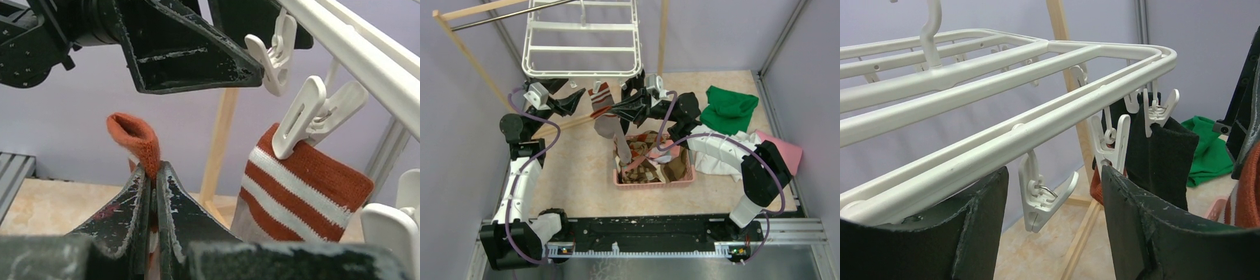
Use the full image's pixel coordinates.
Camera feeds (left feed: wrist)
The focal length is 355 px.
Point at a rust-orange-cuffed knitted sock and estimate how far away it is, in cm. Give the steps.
Position in the image: (134, 133)
Opposite edges: (128, 150), (155, 133)
Size in pixels = sqrt((155 - 128)**2 + (150 - 133)**2) = 32 px
True size ~ 1.2 cm
Depth = focal length * true size / size in pixels = 355 * 1.2 / 32 = 13.3 cm
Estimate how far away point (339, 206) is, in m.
0.163
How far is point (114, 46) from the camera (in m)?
0.638
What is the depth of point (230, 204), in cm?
68.4
